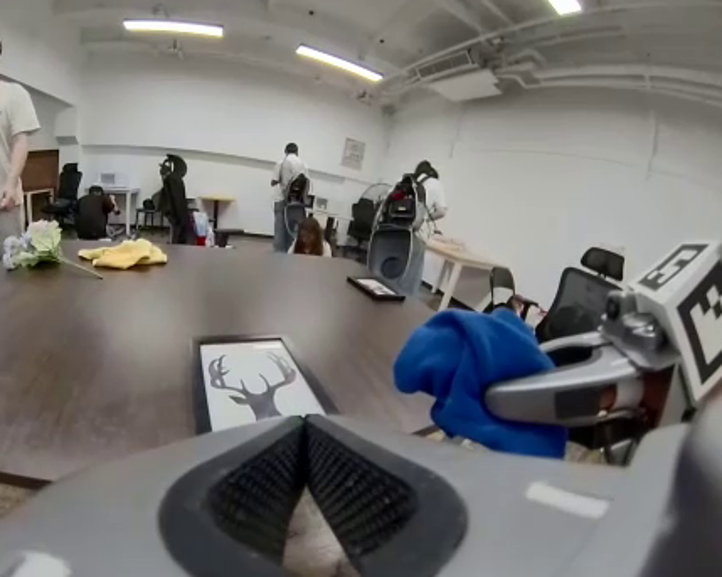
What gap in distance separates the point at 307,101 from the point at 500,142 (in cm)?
310.8

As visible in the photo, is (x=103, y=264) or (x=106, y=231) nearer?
(x=103, y=264)

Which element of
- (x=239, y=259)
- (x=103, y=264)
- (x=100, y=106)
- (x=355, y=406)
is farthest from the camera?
(x=100, y=106)

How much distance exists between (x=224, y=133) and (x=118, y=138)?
5.852ft

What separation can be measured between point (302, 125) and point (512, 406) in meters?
4.86

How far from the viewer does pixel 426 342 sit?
18.9cm

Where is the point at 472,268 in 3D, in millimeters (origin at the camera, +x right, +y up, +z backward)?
(1450, 261, -3312)

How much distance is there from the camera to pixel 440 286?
3.77 metres

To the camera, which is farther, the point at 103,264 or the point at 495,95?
the point at 495,95

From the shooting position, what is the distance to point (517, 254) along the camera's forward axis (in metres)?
2.89

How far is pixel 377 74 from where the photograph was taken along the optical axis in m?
2.94

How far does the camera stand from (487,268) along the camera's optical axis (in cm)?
263.7

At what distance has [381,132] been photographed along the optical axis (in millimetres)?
4628

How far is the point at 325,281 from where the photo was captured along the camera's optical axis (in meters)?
0.73

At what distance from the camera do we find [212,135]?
10.639 ft

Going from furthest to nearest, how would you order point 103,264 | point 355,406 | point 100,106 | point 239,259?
point 100,106
point 239,259
point 103,264
point 355,406

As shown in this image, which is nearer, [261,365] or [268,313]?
[261,365]

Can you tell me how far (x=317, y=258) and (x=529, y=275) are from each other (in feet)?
9.01

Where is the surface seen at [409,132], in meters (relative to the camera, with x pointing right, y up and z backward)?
(0.995, 2.829, -4.319)

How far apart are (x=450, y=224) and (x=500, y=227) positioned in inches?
31.65

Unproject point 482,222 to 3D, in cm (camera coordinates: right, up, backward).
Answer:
(162.0, 85.4, -330.5)

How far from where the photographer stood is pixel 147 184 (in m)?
2.99

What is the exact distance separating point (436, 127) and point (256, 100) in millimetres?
2974
